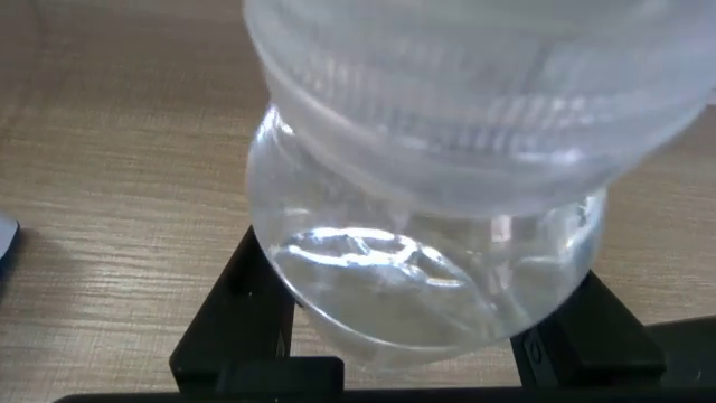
Looking through the camera, the point at (57, 125) is about 9.1 inches away.
When the point at (93, 112) and the point at (448, 380) are compared by distance to the camera, the closer is the point at (448, 380).
Seen from the camera, the point at (176, 29) lies at a depth of 11.6 inches.
The camera sees the point at (649, 178) at a depth of 10.8 inches.
From the lens, the point at (132, 85) is about 10.2 inches away.
From the look of it, the point at (86, 300) is 7.6 inches from the camera.
From the point at (93, 112) to the point at (57, 125) it is 0.9 inches.
